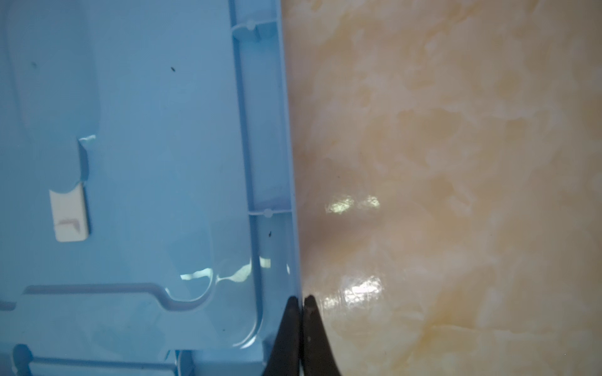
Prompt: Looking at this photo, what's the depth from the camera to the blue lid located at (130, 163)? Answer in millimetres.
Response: 113 millimetres.

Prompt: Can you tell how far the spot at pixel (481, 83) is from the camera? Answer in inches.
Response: 4.4 inches.

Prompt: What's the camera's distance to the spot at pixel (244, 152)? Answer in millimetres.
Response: 109 millimetres.

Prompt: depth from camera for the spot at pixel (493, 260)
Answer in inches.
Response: 4.8 inches.

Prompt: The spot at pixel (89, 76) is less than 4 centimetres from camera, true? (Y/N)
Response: N.

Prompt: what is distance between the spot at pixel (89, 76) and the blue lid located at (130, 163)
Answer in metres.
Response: 0.045 metres.

